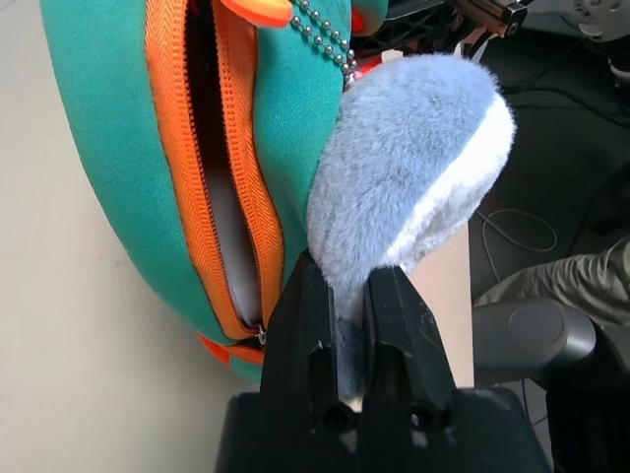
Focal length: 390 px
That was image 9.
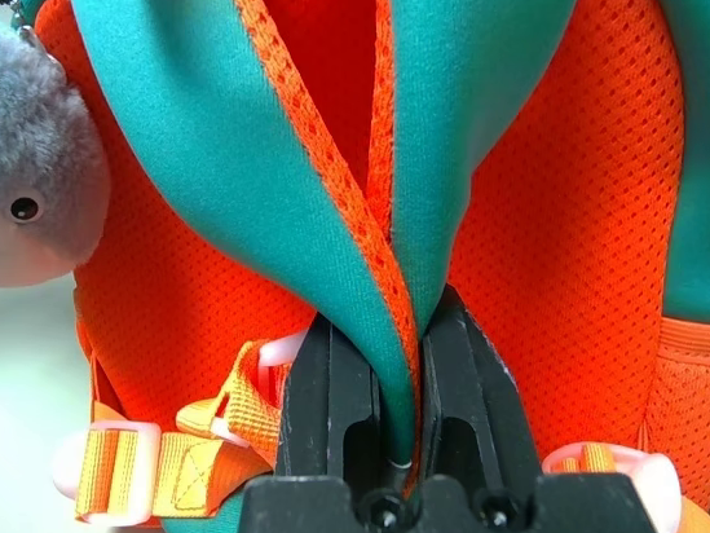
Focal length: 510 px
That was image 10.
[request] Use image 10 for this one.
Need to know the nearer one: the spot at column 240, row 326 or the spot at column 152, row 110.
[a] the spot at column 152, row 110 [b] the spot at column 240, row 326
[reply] [a]
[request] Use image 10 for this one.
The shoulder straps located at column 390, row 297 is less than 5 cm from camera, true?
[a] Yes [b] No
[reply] [b]
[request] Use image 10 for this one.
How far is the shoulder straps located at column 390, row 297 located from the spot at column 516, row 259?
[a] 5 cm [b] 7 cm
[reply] [b]
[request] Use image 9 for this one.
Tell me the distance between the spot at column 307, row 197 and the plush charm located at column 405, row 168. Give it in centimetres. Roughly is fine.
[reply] 3 cm
